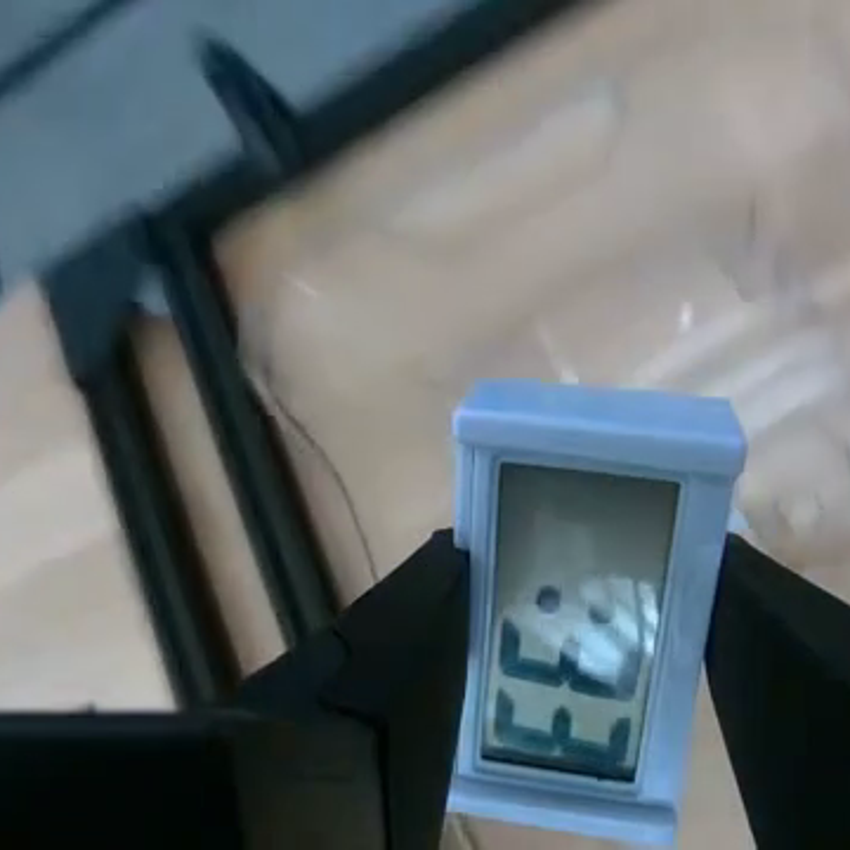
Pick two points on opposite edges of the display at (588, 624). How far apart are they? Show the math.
Actual size ≈ 2.1 cm
Edge pixels: (495, 613), (657, 632)
Size in the image = √((657 - 495)² + (632 - 613)²) = 163 px
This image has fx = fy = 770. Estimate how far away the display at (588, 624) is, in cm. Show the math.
Depth = focal length · actual size / size in the image = 770 · 2.1 / 163 = 9.9 cm
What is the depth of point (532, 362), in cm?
30.5
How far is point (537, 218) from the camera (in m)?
0.31
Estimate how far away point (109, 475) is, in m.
0.34
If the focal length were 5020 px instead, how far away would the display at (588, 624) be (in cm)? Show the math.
Depth = focal length · actual size / size in the image = 5020 · 2.1 / 163 = 64.7 cm
